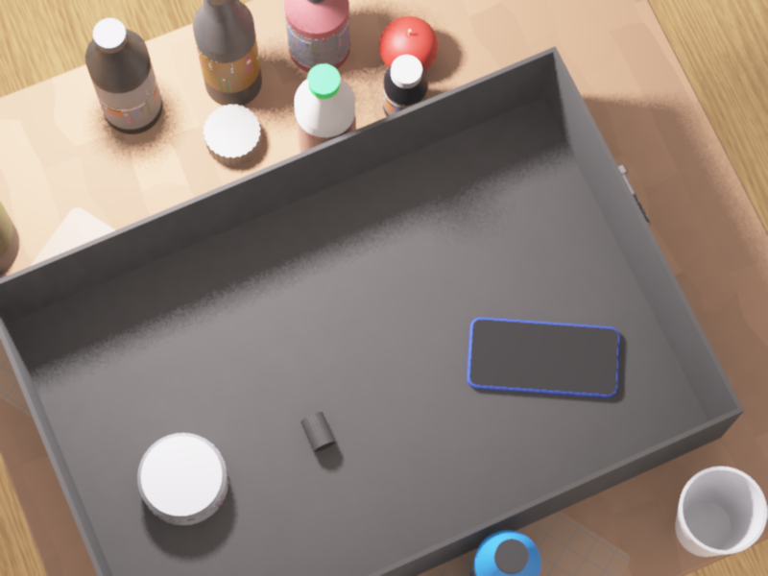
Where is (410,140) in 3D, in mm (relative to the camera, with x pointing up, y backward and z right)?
(148, -1886, 27)

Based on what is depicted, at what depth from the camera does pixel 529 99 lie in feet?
6.325

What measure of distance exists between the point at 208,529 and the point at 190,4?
4.147 feet

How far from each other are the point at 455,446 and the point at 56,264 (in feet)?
1.393

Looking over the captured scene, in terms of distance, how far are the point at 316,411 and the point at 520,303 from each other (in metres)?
0.232

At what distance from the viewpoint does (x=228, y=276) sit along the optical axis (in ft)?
6.178

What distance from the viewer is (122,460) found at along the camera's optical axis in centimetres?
182.9

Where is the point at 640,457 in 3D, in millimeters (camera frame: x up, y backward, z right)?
(-155, -1714, 235)

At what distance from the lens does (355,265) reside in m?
1.887

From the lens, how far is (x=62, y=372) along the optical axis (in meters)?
1.853

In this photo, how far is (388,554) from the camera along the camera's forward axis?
1.804 metres

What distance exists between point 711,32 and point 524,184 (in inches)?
41.72

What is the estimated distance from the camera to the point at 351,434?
72.35 inches

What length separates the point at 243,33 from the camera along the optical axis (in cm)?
179.8

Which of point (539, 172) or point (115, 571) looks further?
point (539, 172)
